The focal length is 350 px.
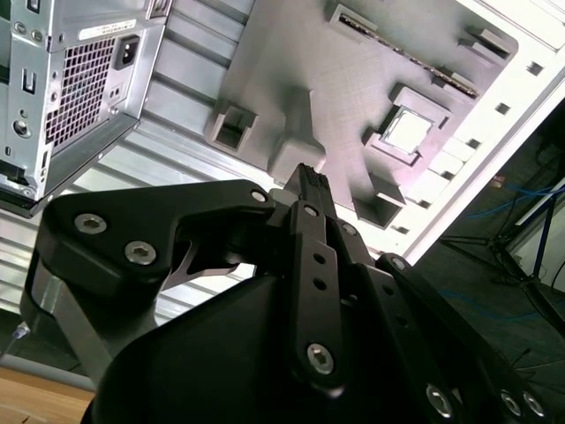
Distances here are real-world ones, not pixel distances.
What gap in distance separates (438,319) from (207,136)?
0.972ft

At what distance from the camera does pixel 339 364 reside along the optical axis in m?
0.066

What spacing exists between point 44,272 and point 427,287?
108 mm

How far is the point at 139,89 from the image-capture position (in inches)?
12.68

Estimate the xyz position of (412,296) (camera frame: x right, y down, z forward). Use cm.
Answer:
(4.0, 2.7, 10.7)

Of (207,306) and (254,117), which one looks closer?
(207,306)

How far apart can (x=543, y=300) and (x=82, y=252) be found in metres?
1.308

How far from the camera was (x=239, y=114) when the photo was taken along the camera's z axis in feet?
1.068

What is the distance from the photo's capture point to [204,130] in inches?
13.78

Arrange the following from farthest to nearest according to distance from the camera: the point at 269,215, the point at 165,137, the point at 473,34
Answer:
1. the point at 165,137
2. the point at 473,34
3. the point at 269,215

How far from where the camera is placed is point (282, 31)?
11.64 inches

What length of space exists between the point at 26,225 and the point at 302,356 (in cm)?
47.6

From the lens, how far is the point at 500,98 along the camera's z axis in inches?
12.76

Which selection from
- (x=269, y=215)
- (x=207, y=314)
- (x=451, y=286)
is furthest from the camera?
(x=451, y=286)

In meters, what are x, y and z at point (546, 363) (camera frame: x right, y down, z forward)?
(1.383, 0.802, 1.808)

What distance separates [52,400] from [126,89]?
0.870 m

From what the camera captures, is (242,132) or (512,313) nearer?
(242,132)

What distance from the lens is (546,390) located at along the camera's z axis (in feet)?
6.360

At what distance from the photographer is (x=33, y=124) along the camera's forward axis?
174 mm

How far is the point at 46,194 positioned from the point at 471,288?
66.80 inches

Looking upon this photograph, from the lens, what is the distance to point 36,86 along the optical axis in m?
0.164

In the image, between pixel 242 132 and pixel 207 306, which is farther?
pixel 242 132

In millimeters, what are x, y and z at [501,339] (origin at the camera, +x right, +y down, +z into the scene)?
(1096, 645, 1719)
